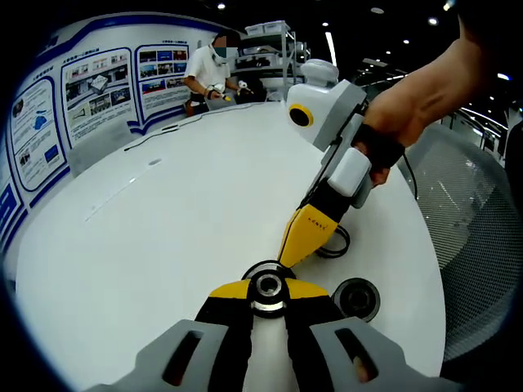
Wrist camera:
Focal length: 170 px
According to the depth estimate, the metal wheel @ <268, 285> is 0.123 metres from the camera.
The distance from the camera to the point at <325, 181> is 0.116 metres.
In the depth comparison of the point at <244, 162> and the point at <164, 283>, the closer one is the point at <164, 283>.
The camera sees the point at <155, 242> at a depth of 0.178 metres.
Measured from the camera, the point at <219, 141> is 0.479 metres away.
